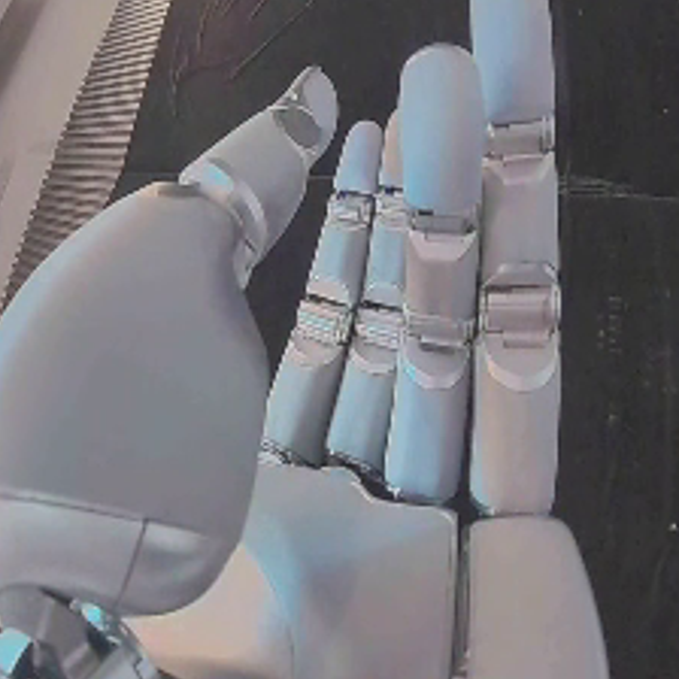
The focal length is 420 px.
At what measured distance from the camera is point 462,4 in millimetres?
752

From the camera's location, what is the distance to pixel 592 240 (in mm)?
676

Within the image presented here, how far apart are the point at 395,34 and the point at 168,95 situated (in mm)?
649

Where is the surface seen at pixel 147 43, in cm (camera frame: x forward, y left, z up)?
(109.7, 61.5, 77.2)

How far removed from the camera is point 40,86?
1322 millimetres

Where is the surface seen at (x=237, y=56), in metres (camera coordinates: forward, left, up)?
(0.938, 0.248, 0.587)

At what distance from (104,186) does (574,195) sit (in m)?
1.164

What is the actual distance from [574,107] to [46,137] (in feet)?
5.512

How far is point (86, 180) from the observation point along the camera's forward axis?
3.473 feet

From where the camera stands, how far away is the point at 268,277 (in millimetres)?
789

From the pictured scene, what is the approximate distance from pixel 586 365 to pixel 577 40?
1.638ft

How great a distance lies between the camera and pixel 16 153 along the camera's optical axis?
4.123ft

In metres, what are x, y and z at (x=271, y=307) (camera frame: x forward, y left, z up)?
(0.765, 0.126, 0.047)

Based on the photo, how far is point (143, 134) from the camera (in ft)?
3.288

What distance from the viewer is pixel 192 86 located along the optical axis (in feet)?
3.181

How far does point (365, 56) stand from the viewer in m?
0.815

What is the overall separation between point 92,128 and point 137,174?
0.357 m

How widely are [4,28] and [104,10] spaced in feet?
2.023
